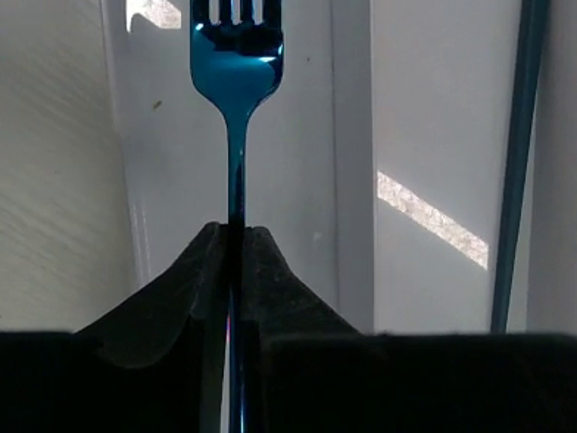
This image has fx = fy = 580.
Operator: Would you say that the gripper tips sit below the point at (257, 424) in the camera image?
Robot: No.
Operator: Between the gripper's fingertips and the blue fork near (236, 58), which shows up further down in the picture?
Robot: The gripper's fingertips are further down in the picture.
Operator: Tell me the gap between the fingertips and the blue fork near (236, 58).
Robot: Distance is 4.6 cm.
